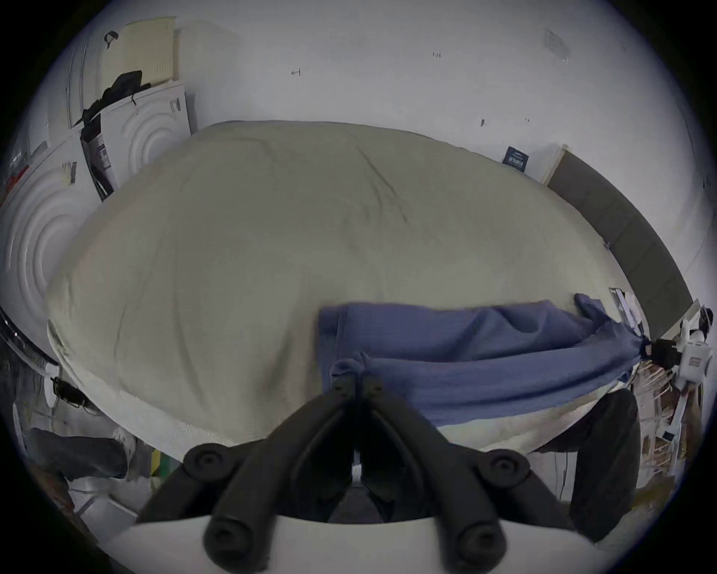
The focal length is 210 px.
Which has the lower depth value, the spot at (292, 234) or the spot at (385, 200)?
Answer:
the spot at (292, 234)
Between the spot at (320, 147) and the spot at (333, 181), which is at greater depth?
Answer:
the spot at (320, 147)
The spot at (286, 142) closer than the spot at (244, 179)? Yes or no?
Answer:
no
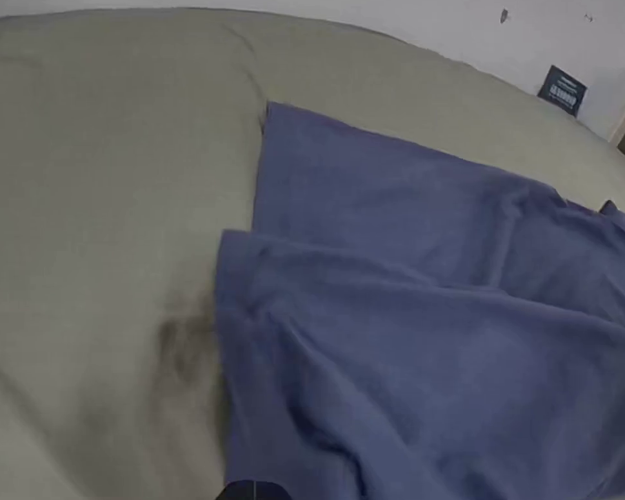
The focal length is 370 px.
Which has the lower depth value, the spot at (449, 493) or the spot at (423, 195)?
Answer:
the spot at (449, 493)
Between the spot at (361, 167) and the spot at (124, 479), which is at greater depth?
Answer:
the spot at (361, 167)
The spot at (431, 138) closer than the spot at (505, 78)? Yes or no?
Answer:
yes
